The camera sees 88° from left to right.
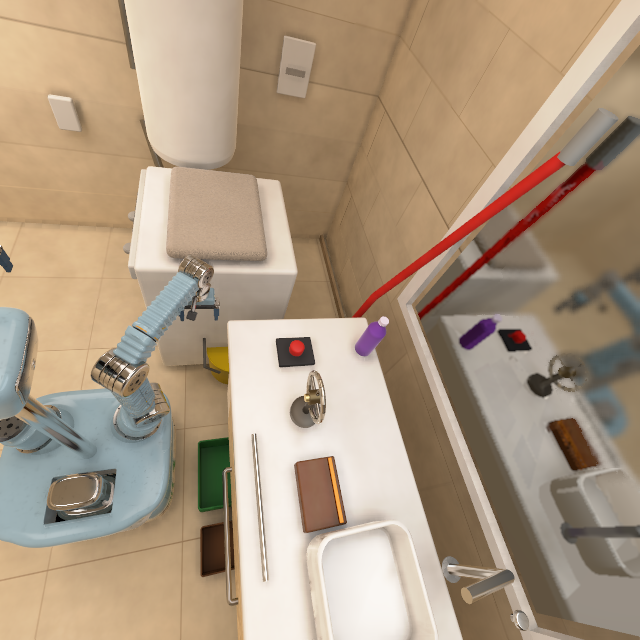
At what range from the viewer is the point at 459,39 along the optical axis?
128.3 centimetres

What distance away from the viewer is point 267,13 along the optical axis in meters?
1.50

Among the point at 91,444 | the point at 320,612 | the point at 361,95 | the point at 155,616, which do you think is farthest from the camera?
the point at 361,95

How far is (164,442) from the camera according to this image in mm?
1235

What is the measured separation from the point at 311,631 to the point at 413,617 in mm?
263

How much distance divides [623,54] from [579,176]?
326mm

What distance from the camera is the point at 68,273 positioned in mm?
2044

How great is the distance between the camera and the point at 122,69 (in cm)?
157.8

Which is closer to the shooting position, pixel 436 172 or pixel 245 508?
pixel 245 508

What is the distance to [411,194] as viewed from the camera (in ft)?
5.28

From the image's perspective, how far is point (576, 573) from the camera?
0.78m

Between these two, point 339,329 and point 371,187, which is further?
point 371,187

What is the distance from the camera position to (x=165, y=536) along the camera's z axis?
1.49m

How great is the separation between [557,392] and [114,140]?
2.32 meters

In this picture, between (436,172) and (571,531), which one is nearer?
(571,531)

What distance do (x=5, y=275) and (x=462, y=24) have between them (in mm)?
2617

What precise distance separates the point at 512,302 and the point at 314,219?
1.91 m

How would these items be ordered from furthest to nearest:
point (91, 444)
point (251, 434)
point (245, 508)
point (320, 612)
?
point (91, 444), point (251, 434), point (245, 508), point (320, 612)

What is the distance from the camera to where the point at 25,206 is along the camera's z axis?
2.07 meters

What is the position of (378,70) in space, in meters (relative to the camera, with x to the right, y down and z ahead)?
(0.314, -1.340, 1.785)

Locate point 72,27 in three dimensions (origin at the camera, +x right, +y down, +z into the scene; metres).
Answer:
(-1.061, -1.254, 1.424)

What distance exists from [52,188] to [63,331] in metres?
0.89

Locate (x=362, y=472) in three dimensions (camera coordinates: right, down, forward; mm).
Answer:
(133, 477, 1038)
